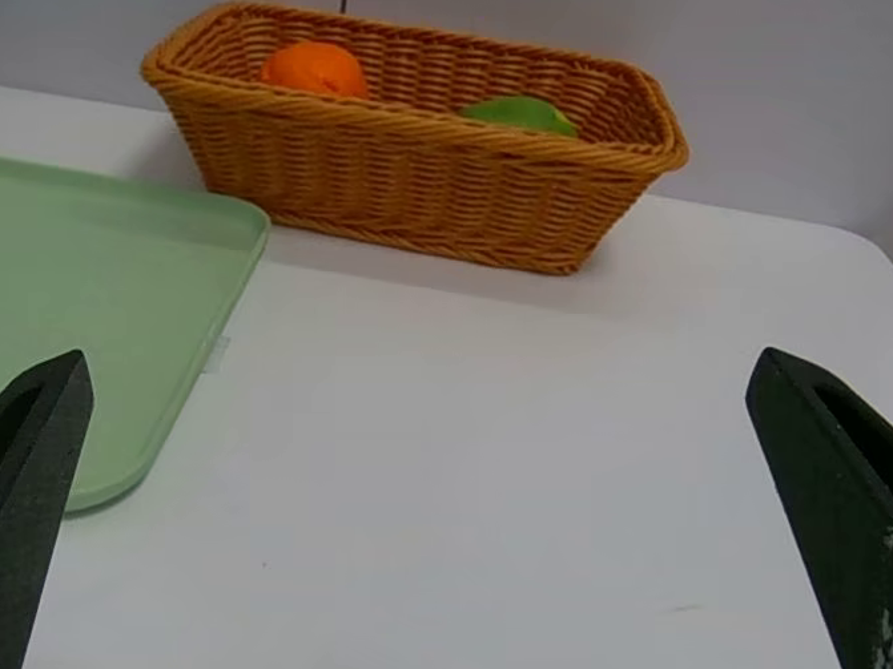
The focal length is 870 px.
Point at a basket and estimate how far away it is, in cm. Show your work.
Position in the image: (385, 172)
Endpoints: (162, 98), (655, 179)
Span in pixels = sqrt((655 - 162)^2 + (179 - 98)^2) = 500 px
Physical span ≈ 25.8 cm
Distance = focal length * physical span / span in pixels = 870 * 25.8 / 500 = 44.9 cm
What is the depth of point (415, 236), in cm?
50.2
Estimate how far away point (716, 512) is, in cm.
35.1
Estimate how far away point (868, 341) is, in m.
0.50
